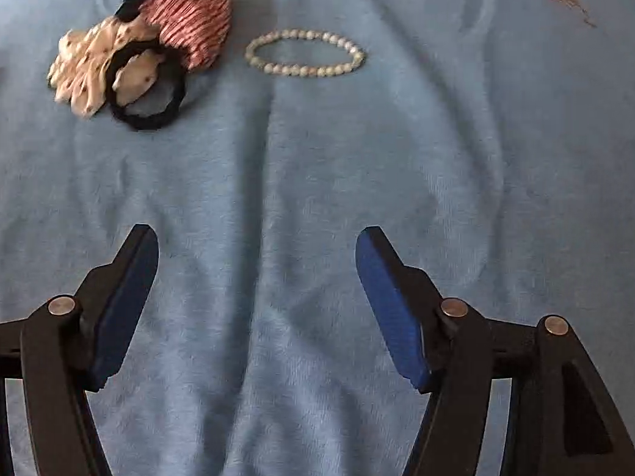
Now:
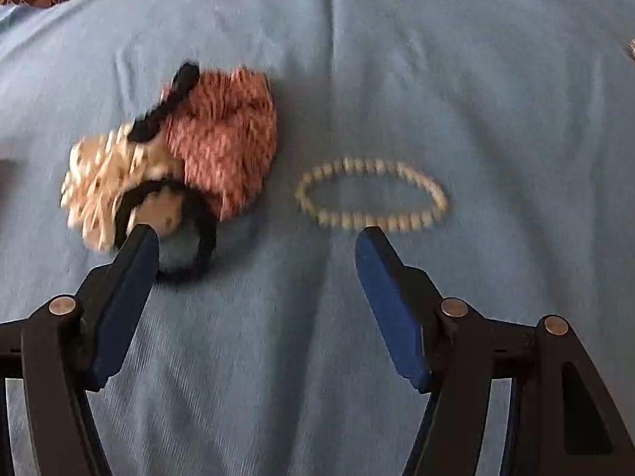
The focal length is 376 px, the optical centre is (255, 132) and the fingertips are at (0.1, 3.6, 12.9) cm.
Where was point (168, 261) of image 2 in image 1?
[145, 113]
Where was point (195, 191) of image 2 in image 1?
[170, 49]
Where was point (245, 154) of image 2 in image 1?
[208, 24]
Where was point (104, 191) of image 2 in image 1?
[93, 61]
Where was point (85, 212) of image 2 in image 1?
[74, 83]
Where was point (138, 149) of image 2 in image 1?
[121, 27]
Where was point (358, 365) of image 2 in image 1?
[304, 169]
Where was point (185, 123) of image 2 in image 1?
[162, 1]
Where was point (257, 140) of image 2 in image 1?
[216, 17]
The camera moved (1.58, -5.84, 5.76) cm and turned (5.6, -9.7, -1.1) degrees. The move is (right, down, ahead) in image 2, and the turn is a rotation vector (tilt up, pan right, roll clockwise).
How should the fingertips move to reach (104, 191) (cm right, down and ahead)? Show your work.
In image 1: (93, 61)
Lens distortion: too large to triangulate
Depth by eye ≈ 19.2 cm
Right of the camera ≈ -8.3 cm
Down from the camera ≈ 3.3 cm
From the fingertips = (right, down, depth) - fingertips = (-8.3, 3.3, 19.2) - (0.1, 3.6, 12.9) = (-8.4, -0.3, 6.3) cm
Between the fingers? no
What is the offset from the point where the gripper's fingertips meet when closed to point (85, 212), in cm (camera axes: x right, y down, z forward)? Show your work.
In image 1: (74, 83)
Lens distortion: too large to triangulate
Depth by eye ≈ 20.1 cm
Right of the camera ≈ -10.0 cm
Down from the camera ≈ 4.7 cm
From the fingertips = (right, down, depth) - fingertips = (-10.0, 4.7, 20.1) - (0.1, 3.6, 12.9) = (-10.1, 1.1, 7.2) cm
Between the fingers? no
